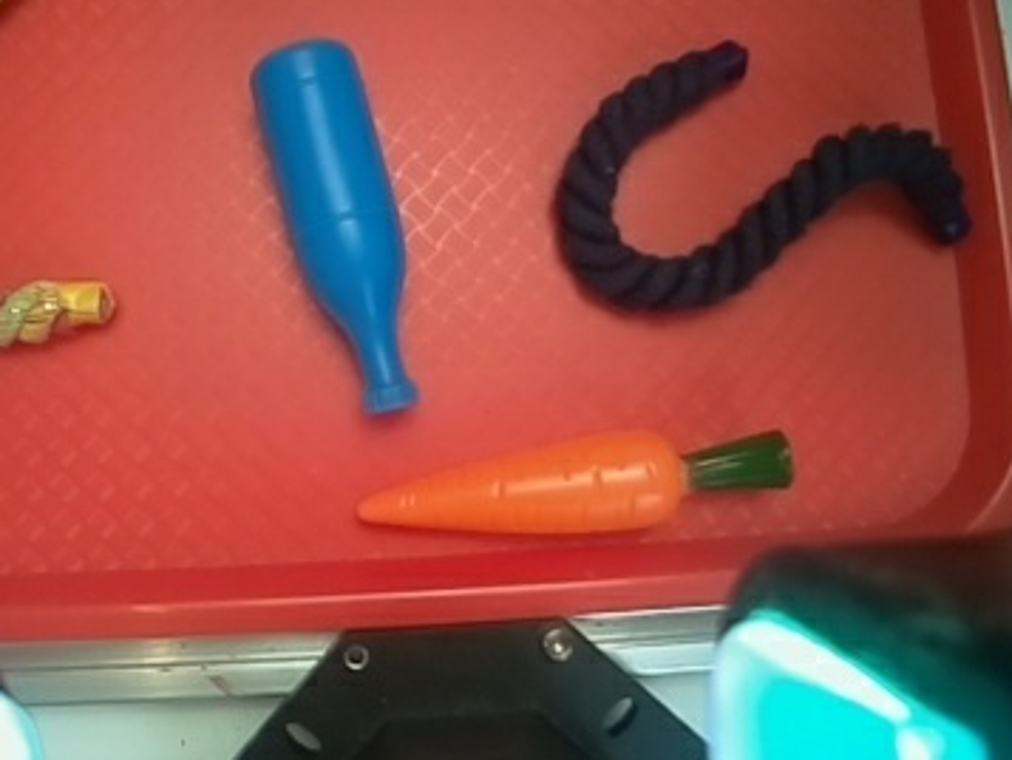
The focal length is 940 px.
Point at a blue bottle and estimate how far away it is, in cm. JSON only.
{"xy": [330, 222], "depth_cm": 27.9}
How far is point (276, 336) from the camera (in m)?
0.298
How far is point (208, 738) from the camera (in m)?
0.298
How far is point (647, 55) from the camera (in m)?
0.307
